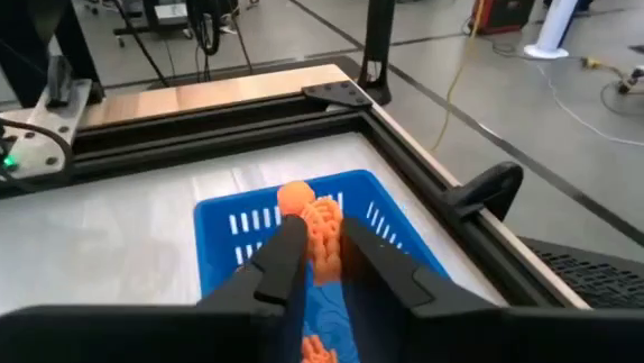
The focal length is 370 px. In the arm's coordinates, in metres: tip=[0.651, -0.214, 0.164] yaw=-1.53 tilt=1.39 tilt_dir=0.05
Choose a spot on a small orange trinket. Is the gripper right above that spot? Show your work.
Small orange trinket: at (310, 223)
Going straight down, the gripper lands at: (322, 232)
Gap right in the picture ~ -0.003 m
Gap up in the picture ~ -0.003 m
Picture right, in the arm's axes = (cos(yaw), sin(yaw)) = (cos(-1.53), sin(-1.53)) = (0.041, -0.999)
Picture up, in the arm's axes = (-sin(yaw), cos(yaw)) = (0.999, 0.041)
Move = gap right * picture right + gap up * picture up = -0.003 * (0.041, -0.999) + (-0.003) * (0.999, 0.041) = (-0.003, 0.003) m
New position = tip + move = (0.651, -0.214) + (-0.003, 0.003) = (0.648, -0.211) m
Length of the move = sqrt((-0.003)**2 + 0.003**2) = 0.004 m
Lined up (within 0.02 m)? 0.004 < 0.02, so yes
